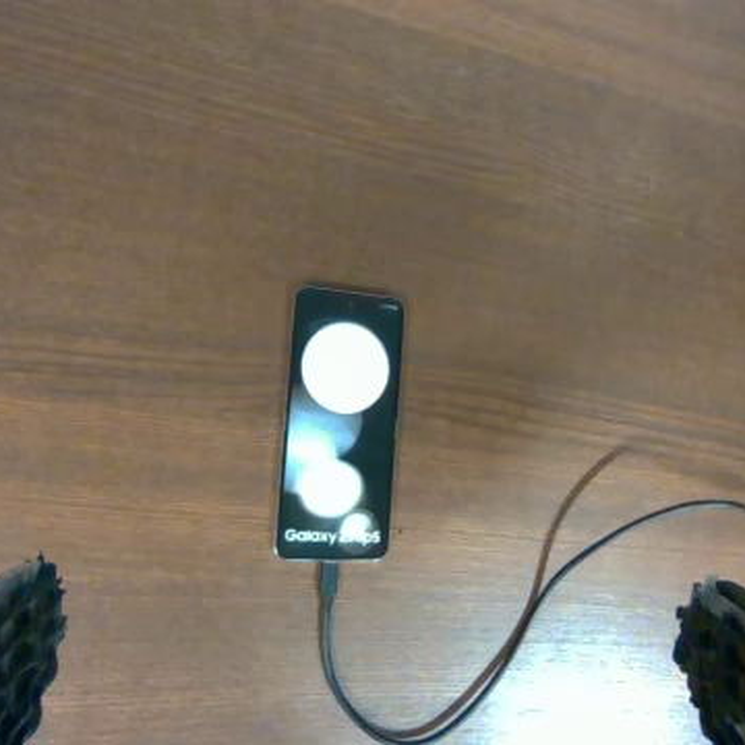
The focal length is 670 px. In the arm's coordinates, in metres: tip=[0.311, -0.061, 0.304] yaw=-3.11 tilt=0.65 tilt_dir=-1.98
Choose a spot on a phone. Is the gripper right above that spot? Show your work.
Phone: pixel (346, 350)
Going straight down, the gripper lands at: (215, 490)
Error right in the picture ≈ 0.075 m
Error up in the picture ≈ 0.086 m
Picture right, in the arm's axes = (cos(yaw), sin(yaw)) = (cos(-3.11), sin(-3.11)) = (-1.000, -0.032)
Picture up, in the arm's axes = (-sin(yaw), cos(yaw)) = (0.032, -1.000)
Move = error right × picture right + error up × picture up = 0.075 × (-1.000, -0.032) + 0.086 × (0.032, -1.000) = (-0.072, -0.088) m
Goal = tip + move = (0.311, -0.061) + (-0.072, -0.088) = (0.239, -0.149) m
Length of the move = √((-0.072)² + (-0.088)²) = 0.114 m
Lined up (within 0.02 m)? 0.114 ≥ 0.02, so no
